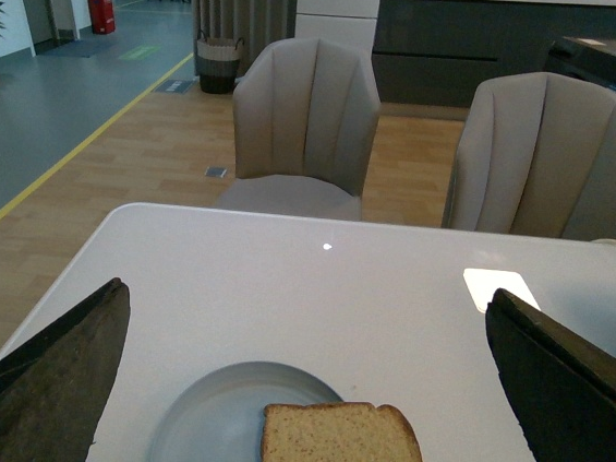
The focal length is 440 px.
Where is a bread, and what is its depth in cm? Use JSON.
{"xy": [346, 431], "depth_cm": 39.5}
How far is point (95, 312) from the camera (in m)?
0.08
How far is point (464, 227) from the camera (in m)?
1.02
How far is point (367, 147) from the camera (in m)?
1.13
